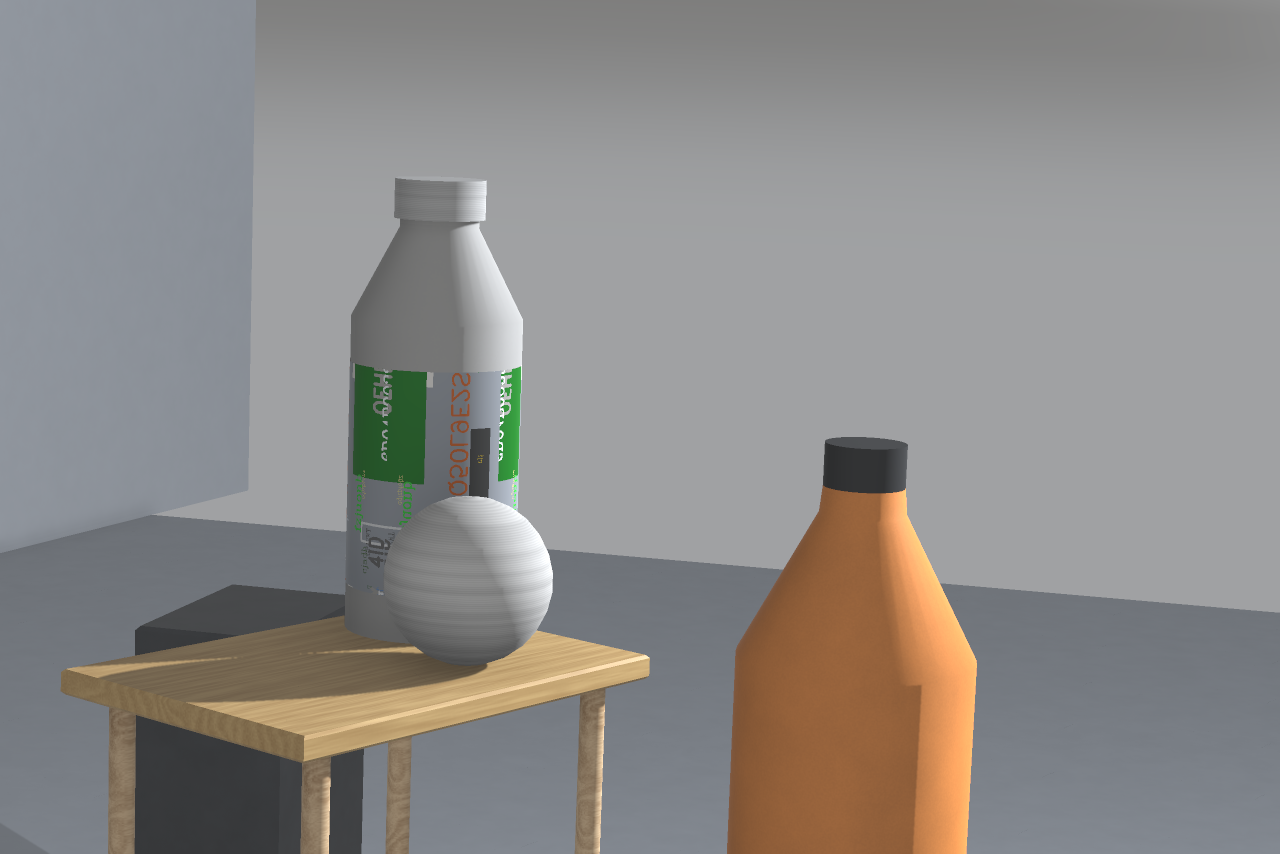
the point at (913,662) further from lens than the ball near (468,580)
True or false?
true

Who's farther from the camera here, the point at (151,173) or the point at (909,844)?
point at (151,173)

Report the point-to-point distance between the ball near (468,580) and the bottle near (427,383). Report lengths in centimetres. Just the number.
8

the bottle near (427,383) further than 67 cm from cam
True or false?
true

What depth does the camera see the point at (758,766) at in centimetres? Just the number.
93

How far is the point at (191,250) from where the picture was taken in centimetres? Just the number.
607

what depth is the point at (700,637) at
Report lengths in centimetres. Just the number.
495

